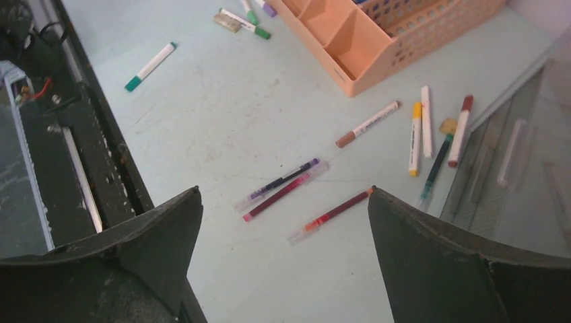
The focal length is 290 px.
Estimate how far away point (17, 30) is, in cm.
44.3
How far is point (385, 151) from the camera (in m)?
0.436
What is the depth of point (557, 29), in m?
0.483
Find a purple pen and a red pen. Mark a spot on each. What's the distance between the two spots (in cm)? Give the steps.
Purple pen: at (254, 196), depth ≈ 41.8 cm
Red pen: at (316, 171), depth ≈ 42.9 cm
Offset across the image ≈ 9.6 cm
Depth offset = 42.9 - 41.8 = 1.1 cm
Straight-line distance = √(offset across the image² + depth offset²) = √(9.6² + 1.1²) = 9.7 cm
